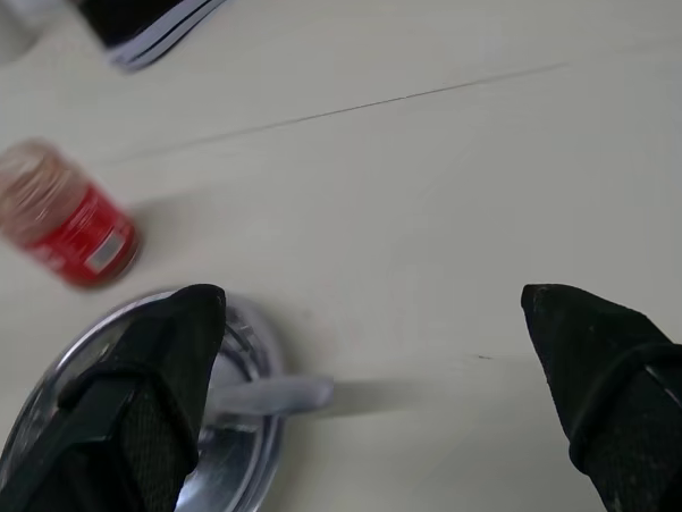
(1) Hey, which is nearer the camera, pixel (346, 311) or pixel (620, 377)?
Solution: pixel (620, 377)
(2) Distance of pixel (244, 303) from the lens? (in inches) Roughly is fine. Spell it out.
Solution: ten inches
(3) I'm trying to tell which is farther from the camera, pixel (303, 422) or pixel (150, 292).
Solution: pixel (150, 292)
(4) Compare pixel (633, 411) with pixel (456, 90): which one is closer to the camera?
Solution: pixel (633, 411)
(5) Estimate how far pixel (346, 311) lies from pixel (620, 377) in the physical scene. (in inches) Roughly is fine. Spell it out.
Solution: six inches
